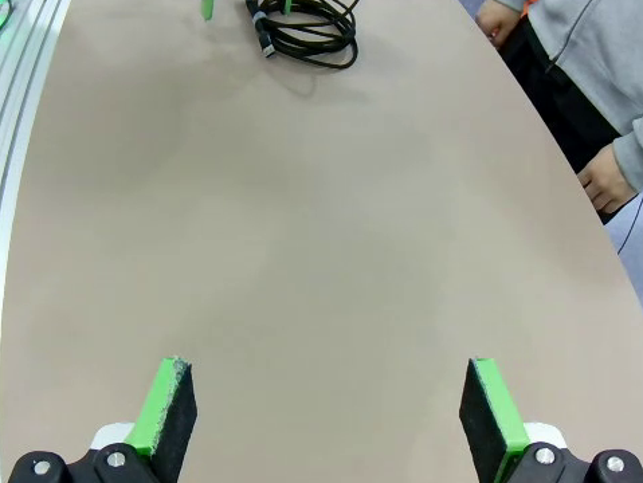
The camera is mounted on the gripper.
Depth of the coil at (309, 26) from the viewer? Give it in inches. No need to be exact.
Somewhere near 22 inches.
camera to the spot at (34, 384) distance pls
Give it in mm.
Close to 270 millimetres.
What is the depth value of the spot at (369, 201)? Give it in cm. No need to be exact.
It's roughly 43 centimetres from the lens.
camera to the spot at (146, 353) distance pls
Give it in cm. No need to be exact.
Somewhere near 30 centimetres.
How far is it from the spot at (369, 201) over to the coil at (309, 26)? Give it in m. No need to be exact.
About 0.27 metres, straight-line.
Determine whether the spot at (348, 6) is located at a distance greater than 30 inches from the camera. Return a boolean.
false
